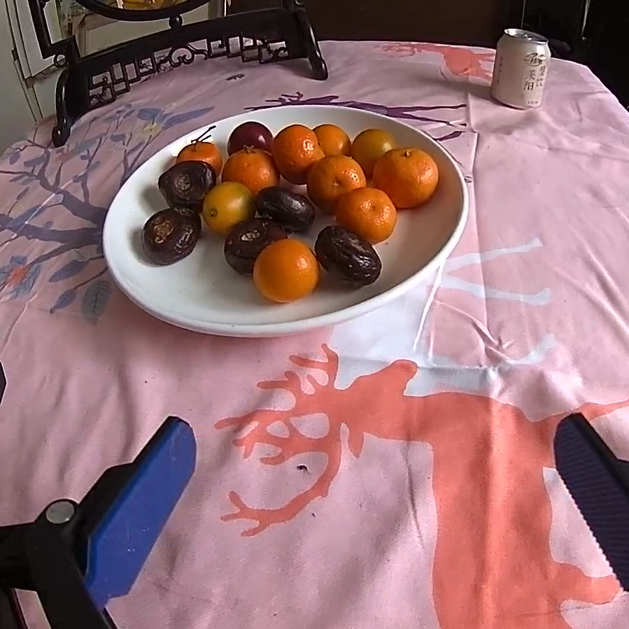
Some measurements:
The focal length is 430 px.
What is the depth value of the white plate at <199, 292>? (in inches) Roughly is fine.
Relative to the camera, the white plate at <199, 292> sits at a depth of 10 in.
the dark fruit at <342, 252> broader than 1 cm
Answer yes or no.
yes
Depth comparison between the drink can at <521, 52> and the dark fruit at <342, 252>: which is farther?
Given the drink can at <521, 52> and the dark fruit at <342, 252>, the farther one from the lens is the drink can.
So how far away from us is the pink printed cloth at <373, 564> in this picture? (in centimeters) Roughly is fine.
Seen from the camera, the pink printed cloth at <373, 564> lies at a depth of 16 cm.
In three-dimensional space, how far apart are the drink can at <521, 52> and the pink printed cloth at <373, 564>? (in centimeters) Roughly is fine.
The 3D distance between the drink can at <521, 52> and the pink printed cloth at <373, 564> comes to 49 cm.
